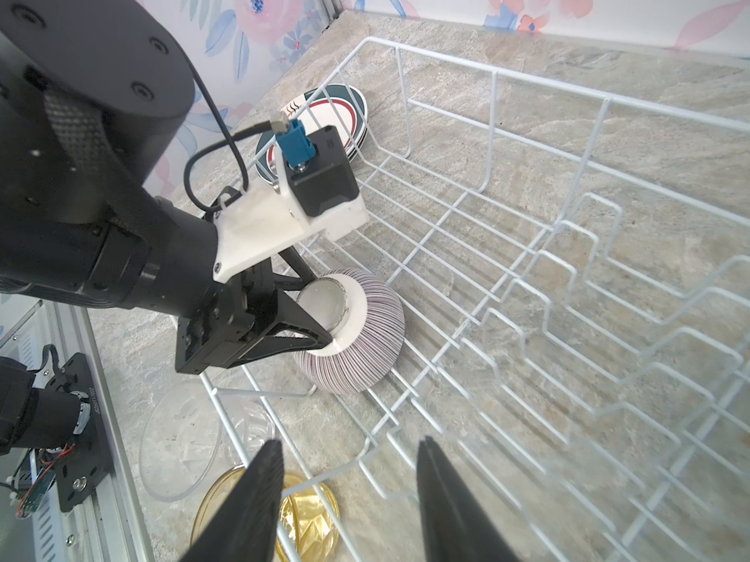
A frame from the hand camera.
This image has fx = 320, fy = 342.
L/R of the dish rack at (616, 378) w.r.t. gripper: right
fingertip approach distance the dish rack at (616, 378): 11.8 centimetres
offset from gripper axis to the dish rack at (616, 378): right 20.2 centimetres, down 8.6 centimetres
